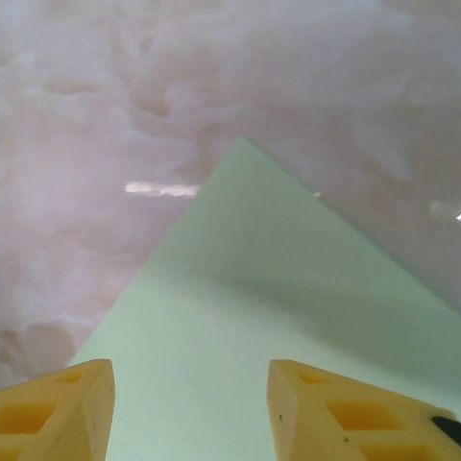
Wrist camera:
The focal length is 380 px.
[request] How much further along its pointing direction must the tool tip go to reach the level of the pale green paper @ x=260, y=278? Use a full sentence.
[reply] Measured along the approach axis, the fingertips are short of the pale green paper @ x=260, y=278 by 2.9cm.
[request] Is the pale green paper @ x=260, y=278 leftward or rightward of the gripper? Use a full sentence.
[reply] Relative to the end effector, the pale green paper @ x=260, y=278 falls on the right.
